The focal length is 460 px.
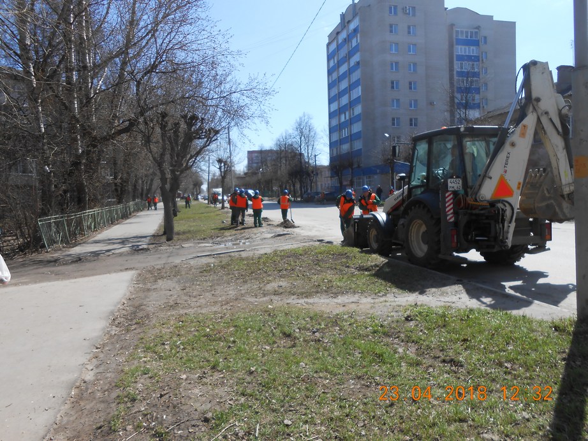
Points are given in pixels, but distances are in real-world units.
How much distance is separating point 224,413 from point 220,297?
4.40 m

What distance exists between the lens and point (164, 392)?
4066 mm

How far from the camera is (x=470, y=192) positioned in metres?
7.85

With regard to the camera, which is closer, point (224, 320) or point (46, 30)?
point (224, 320)

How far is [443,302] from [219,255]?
8154 millimetres

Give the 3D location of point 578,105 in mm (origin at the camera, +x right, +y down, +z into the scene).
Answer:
(2925, -1182, 4715)

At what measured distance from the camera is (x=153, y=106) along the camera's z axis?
682 inches

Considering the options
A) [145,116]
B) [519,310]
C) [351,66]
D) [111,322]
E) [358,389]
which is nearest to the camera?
[358,389]

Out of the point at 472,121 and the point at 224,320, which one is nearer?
the point at 224,320

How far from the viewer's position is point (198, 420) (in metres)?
3.55

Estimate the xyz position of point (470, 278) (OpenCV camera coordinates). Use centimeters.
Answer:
(316, 104, 820)

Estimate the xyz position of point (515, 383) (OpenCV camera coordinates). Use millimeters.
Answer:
(1762, 1296, 3650)

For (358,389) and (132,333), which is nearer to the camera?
(358,389)

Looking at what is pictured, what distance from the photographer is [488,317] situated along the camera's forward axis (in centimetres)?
519

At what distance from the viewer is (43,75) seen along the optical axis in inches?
591

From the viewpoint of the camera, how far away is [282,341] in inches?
203

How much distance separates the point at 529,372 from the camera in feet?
12.4

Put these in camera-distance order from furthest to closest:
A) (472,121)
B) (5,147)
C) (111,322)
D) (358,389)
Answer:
1. (472,121)
2. (5,147)
3. (111,322)
4. (358,389)

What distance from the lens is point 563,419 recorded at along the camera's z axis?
3.09 metres

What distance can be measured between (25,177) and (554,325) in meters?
17.7

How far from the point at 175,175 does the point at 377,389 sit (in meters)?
17.8

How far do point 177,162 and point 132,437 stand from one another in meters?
17.4

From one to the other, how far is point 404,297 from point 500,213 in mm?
2176
